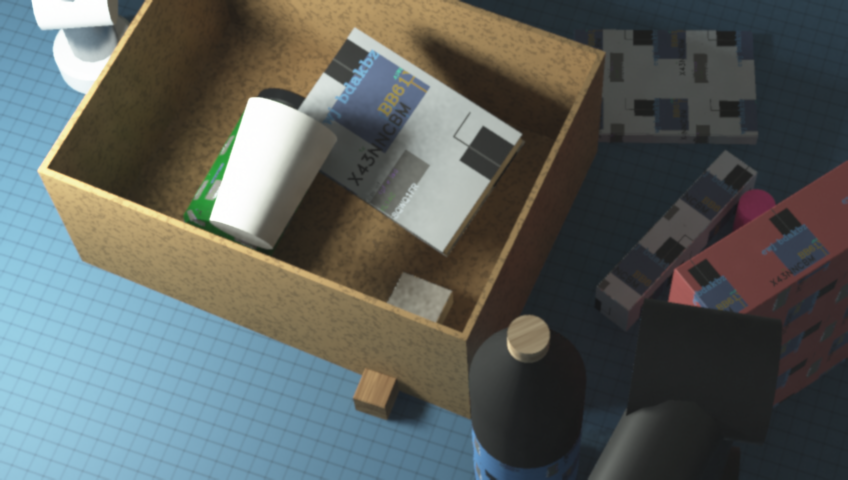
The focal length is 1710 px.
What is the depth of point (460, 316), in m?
1.56
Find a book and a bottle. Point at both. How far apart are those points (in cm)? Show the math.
Book: at (408, 141), depth ≈ 150.7 cm
Bottle: at (527, 404), depth ≈ 124.7 cm
Gap across the image ≈ 22.5 cm
Depth gap = 150.7 − 124.7 = 26.0 cm
Distance = √(gap across the image² + depth gap²) = √(22.5² + 26.0²) = 34.4 cm
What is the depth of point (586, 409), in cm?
151.7
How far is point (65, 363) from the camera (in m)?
1.56
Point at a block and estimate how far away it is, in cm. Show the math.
Position in the image: (376, 394)
Edge pixels: (369, 414), (382, 374)
Size in pixels = √((382 − 369)² + (414 − 374)²) = 42 px
True size ≈ 3.7 cm
Depth = focal length × true size / size in pixels = 1710 × 3.7 / 42 = 150.6 cm
